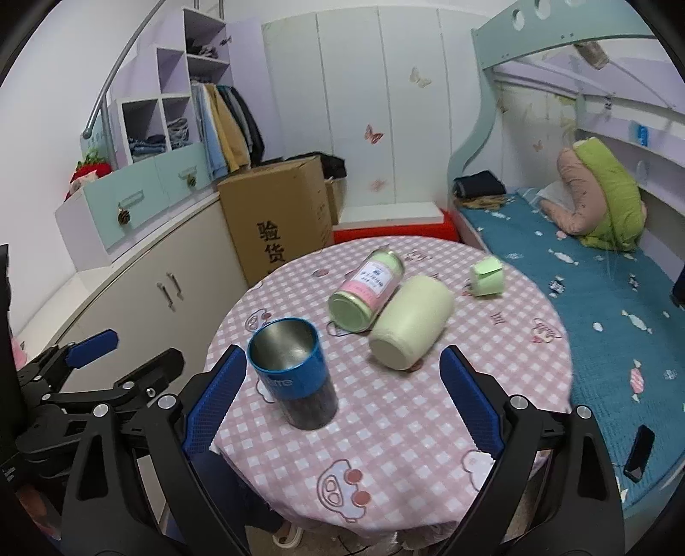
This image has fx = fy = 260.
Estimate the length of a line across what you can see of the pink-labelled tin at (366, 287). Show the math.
Real size ≈ 15.3 cm
Edges: (339, 329), (392, 250)
Apparent size = √((392 − 339)² + (329 − 250)²) = 95 px
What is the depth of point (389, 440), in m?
0.230
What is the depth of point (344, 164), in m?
1.577
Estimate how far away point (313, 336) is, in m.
0.229
